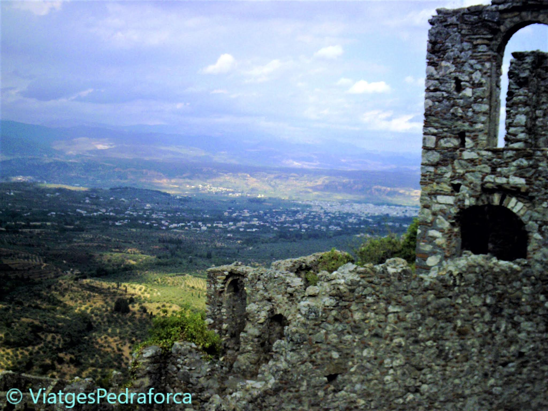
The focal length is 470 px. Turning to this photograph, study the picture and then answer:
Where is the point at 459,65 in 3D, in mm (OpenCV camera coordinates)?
(3446, -2614, 8844)

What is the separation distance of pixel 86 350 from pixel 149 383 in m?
22.5

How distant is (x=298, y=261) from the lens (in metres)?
17.5

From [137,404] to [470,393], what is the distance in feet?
23.5

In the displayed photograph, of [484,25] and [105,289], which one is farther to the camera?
[105,289]

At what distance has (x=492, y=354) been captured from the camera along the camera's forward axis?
784cm

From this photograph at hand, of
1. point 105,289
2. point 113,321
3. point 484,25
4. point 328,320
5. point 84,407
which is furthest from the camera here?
point 105,289

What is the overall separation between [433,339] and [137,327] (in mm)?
32365

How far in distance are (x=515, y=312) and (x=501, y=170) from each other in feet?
7.99

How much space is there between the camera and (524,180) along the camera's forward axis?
26.6ft

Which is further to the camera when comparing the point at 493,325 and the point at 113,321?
the point at 113,321

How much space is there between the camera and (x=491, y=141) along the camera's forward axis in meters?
9.05

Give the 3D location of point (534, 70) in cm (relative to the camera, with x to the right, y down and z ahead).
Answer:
(521, -269, 949)

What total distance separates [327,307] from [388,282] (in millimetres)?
1033

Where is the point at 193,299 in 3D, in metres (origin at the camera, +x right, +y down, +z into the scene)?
(-7.06, 8.31, 41.84)

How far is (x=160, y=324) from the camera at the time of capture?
13.8 m

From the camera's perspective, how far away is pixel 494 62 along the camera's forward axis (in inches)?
346

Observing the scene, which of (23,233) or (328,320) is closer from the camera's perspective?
(328,320)

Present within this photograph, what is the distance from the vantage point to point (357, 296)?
725 cm

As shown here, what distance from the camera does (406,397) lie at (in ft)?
24.6

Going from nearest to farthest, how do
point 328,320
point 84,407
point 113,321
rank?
1. point 328,320
2. point 84,407
3. point 113,321

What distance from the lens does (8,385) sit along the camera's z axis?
14.2 meters

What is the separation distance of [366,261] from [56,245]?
185 ft
